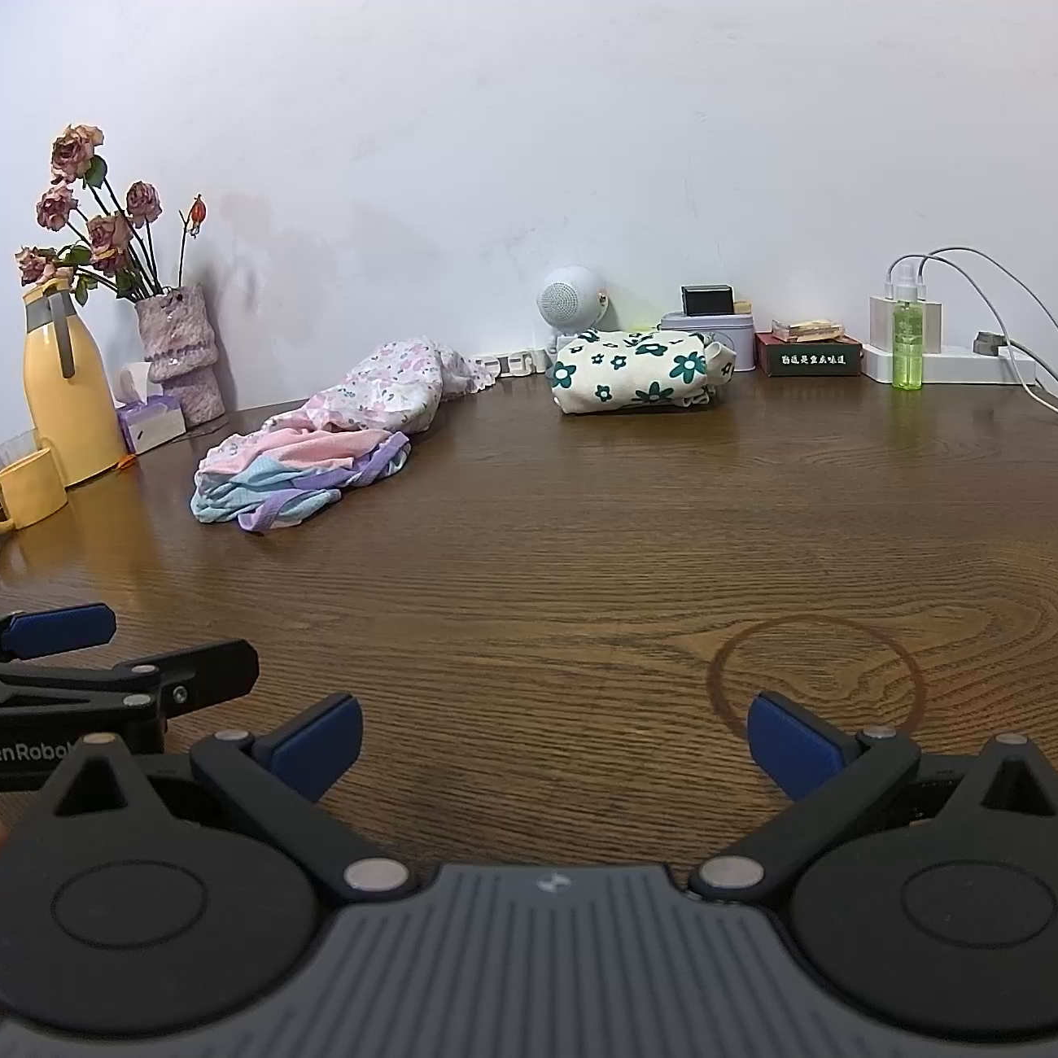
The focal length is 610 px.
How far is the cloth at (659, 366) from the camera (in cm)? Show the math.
Physical span ≈ 16.5 cm
Edges: (547, 374), (734, 361)
Span in the image = √((734 - 547)² + (374 - 361)²) = 187 px
Distance from the camera = focal length · physical span / span in the image = 610 · 16.5 / 187 = 53.8 cm
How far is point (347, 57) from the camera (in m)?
0.622
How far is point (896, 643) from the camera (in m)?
0.206
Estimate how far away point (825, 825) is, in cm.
6.4
